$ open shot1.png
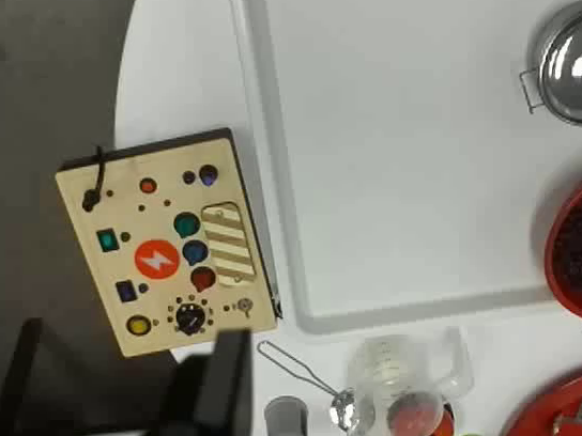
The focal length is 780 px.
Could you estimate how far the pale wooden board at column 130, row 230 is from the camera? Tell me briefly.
Maybe 713 mm.
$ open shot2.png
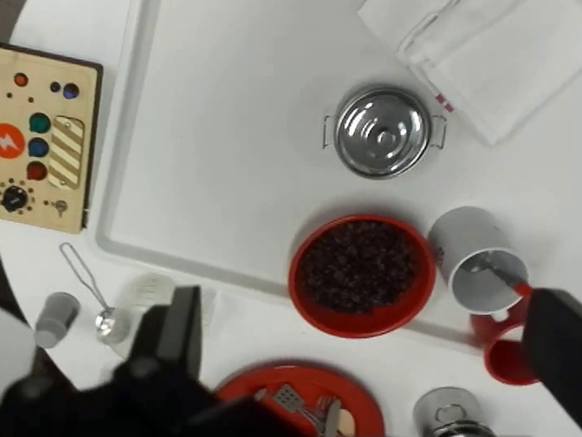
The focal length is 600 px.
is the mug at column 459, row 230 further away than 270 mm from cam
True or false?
true
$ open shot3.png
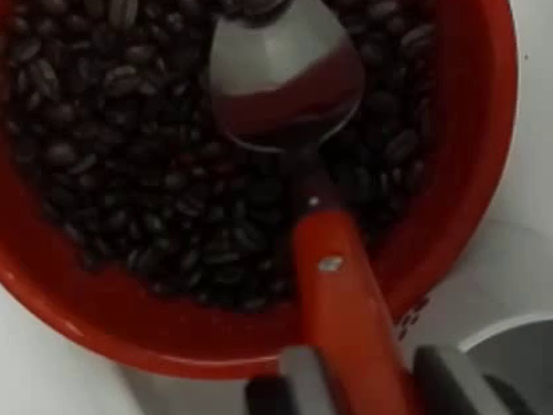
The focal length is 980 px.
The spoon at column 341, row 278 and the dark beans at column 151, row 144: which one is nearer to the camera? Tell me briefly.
the spoon
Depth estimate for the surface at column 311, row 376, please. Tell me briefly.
The camera is 156 mm from the surface at column 311, row 376.
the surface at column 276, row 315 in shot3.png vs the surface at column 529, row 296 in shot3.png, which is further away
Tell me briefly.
It's the surface at column 276, row 315 in shot3.png.
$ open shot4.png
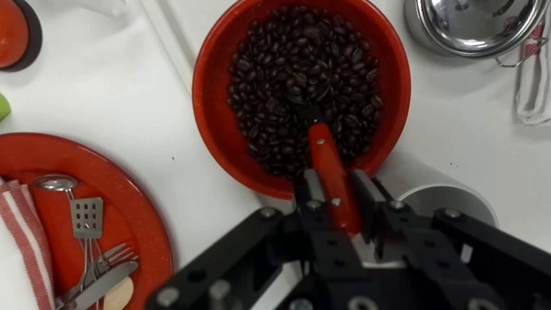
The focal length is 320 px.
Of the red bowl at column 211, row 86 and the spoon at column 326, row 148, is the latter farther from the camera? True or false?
false
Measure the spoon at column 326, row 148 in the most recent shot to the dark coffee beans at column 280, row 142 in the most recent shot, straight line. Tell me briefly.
Estimated: 78 mm.
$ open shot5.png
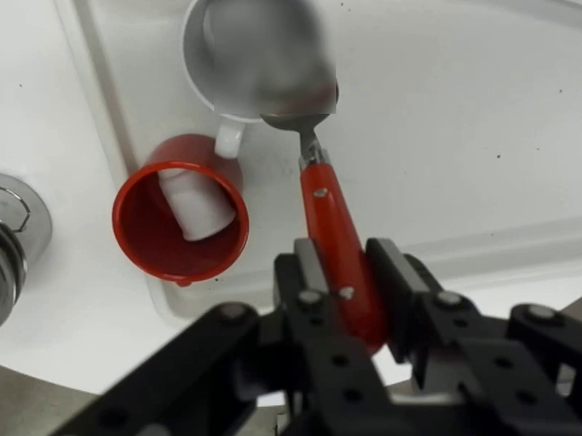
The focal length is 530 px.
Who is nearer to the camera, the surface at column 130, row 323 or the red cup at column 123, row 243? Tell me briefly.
The red cup at column 123, row 243, it seems.
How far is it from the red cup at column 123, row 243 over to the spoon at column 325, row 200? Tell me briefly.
Approximately 214 mm.
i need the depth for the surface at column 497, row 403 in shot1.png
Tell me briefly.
The surface at column 497, row 403 in shot1.png sits about 817 mm away.
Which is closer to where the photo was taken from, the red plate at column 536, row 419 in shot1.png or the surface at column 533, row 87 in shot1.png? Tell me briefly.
Going with the surface at column 533, row 87 in shot1.png.
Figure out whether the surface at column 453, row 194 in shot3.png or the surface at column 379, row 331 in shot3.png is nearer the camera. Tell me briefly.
That's the surface at column 379, row 331 in shot3.png.
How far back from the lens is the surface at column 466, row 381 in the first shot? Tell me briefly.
About 794 mm from the camera.
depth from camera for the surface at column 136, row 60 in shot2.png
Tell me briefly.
I'd say 618 mm.
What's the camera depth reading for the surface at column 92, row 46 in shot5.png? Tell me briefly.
Depth: 364 mm.
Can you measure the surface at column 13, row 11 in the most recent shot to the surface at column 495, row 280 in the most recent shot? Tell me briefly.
Around 430 mm.
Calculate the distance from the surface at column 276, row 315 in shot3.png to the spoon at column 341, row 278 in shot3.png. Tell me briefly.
I'd say 114 mm.
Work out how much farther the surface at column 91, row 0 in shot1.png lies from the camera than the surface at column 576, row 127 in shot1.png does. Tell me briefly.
Something like 745 mm.
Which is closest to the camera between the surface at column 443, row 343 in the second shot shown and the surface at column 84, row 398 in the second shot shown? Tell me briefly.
That's the surface at column 84, row 398 in the second shot shown.
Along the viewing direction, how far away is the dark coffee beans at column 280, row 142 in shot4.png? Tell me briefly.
That's 258 mm.
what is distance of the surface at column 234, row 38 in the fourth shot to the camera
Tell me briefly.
I'd estimate 230 mm.
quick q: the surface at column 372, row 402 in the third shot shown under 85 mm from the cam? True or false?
false
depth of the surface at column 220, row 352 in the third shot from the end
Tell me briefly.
Its depth is about 285 mm.
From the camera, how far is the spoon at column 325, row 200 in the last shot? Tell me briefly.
187 mm or so.
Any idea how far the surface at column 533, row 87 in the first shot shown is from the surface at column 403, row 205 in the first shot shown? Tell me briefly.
Close to 151 mm.
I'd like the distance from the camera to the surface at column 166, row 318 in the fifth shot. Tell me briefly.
465 mm or so.
